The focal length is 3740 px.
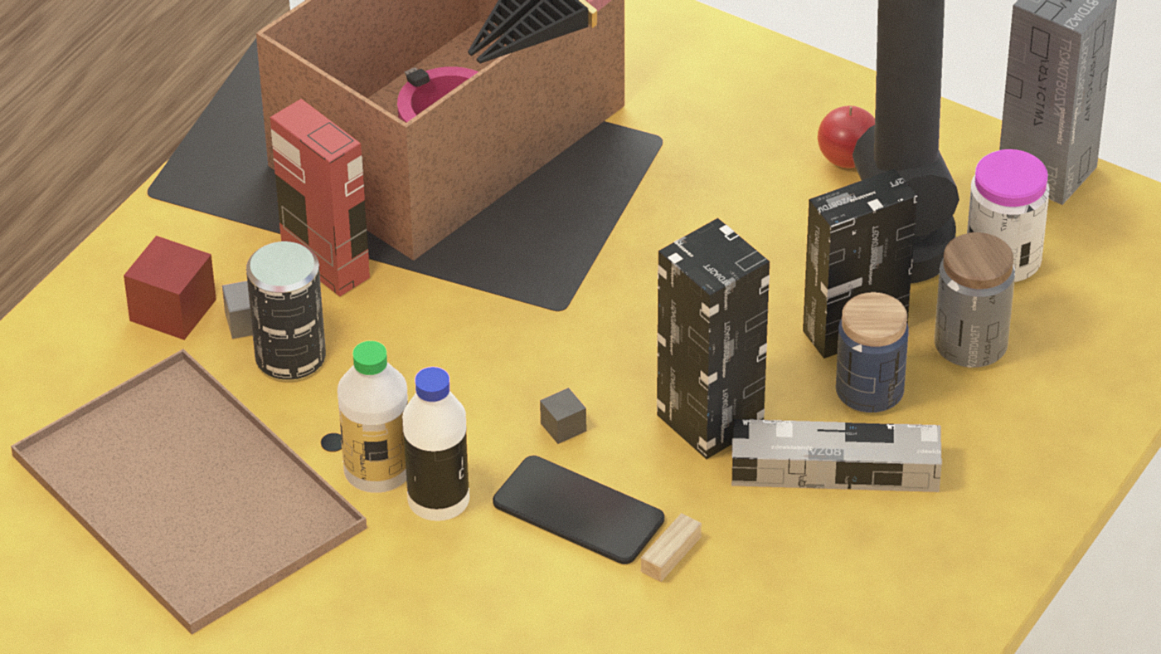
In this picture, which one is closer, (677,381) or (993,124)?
(677,381)

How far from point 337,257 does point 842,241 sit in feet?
1.58

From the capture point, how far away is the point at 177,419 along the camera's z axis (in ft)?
11.22

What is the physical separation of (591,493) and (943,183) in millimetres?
448

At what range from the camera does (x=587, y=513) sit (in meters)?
3.33

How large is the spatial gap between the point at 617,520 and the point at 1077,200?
2.021 feet

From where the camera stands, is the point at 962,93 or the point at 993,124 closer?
the point at 993,124

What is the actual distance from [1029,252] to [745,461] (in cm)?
37.9

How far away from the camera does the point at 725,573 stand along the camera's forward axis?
328.4 cm

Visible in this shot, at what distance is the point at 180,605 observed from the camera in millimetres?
3260

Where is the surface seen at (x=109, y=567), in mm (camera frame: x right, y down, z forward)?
(-415, 212, 3296)

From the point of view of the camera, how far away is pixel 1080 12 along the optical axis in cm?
348.4

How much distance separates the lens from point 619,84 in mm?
3696

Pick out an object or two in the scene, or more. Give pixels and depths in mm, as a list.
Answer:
- box [711,335]: 3271 mm

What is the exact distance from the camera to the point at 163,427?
11.196ft

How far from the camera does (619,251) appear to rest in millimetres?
3577

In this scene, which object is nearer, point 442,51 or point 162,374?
point 162,374

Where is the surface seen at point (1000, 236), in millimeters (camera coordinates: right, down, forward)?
(392, -84, 3493)
